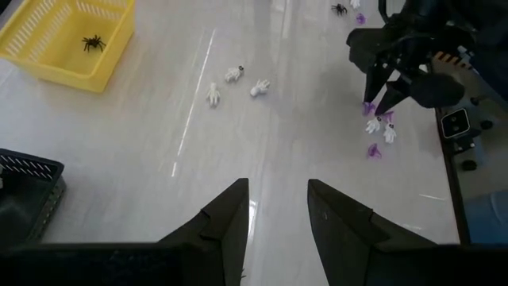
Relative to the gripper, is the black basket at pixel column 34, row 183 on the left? yes
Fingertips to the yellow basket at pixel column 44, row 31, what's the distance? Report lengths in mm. 416 mm
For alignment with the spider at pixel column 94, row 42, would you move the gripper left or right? left
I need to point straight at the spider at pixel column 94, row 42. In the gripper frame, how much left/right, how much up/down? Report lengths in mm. left: 249 mm / up: 70 mm
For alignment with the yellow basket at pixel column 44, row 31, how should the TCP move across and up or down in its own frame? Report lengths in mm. left: 297 mm / up: 83 mm
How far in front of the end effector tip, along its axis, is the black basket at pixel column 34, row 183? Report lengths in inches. 6 in
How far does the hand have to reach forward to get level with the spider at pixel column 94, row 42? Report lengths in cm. 30 cm
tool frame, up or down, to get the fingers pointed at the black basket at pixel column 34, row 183 down
